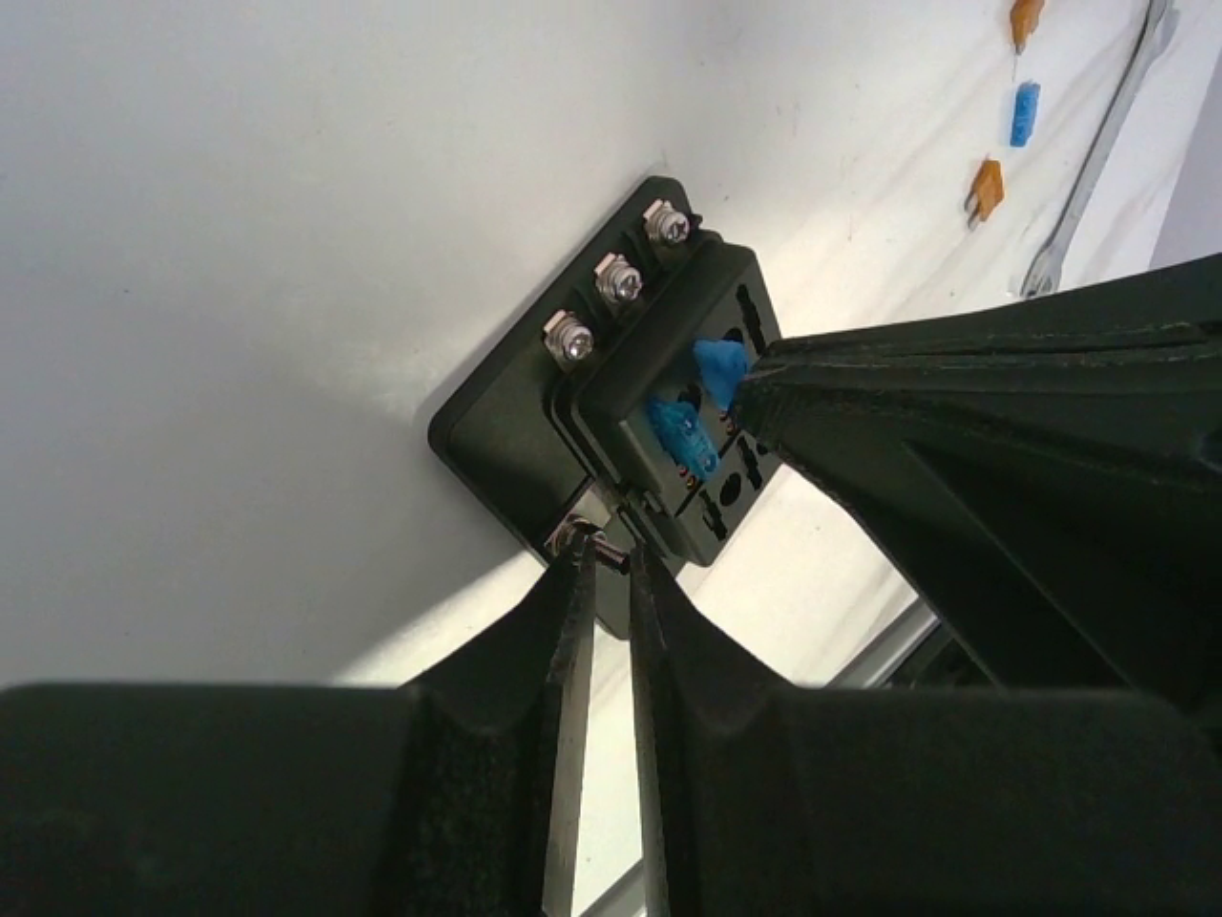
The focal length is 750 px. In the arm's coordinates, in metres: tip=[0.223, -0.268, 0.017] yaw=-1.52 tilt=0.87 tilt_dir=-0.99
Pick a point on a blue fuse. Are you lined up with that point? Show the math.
Blue fuse: pixel (680, 430)
Going straight down, the gripper lands at: (567, 544)
Error right in the picture ≈ 0.012 m
Error up in the picture ≈ 0.027 m
Picture right, in the arm's axes = (cos(yaw), sin(yaw)) = (cos(-1.52), sin(-1.52)) = (0.051, -0.999)
Picture up, in the arm's axes = (-sin(yaw), cos(yaw)) = (0.999, 0.051)
Move = error right × picture right + error up × picture up = 0.012 × (0.051, -0.999) + 0.027 × (0.999, 0.051) = (0.028, -0.011) m
New position = tip + move = (0.223, -0.268) + (0.028, -0.011) = (0.251, -0.279) m
Distance to move = √(0.028² + (-0.011)²) = 0.030 m
Lined up (within 0.02 m)? 0.030 ≥ 0.02, so no
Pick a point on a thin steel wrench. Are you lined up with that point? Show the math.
Thin steel wrench: pixel (1121, 104)
Going straight down, the gripper lands at: (567, 544)
Error right in the picture ≈ 0.354 m
Error up in the picture ≈ 0.073 m
Picture right, in the arm's axes = (cos(yaw), sin(yaw)) = (cos(-1.52), sin(-1.52)) = (0.051, -0.999)
Picture up, in the arm's axes = (-sin(yaw), cos(yaw)) = (0.999, 0.051)
Move = error right × picture right + error up × picture up = 0.354 × (0.051, -0.999) + 0.073 × (0.999, 0.051) = (0.091, -0.350) m
New position = tip + move = (0.223, -0.268) + (0.091, -0.350) = (0.314, -0.618) m
Distance to move = √(0.091² + (-0.350)²) = 0.362 m
Lined up (within 0.02 m)? 0.362 ≥ 0.02, so no
